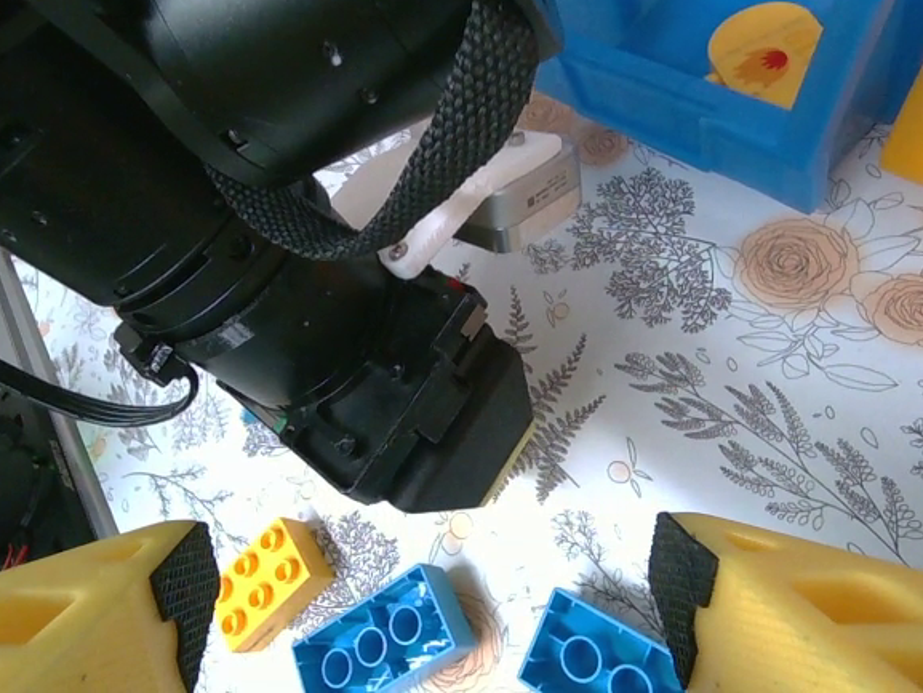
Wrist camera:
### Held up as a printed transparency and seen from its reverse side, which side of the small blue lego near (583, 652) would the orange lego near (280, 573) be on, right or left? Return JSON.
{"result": "right"}

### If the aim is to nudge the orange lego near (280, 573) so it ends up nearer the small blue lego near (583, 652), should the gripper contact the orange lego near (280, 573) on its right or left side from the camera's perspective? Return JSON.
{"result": "left"}

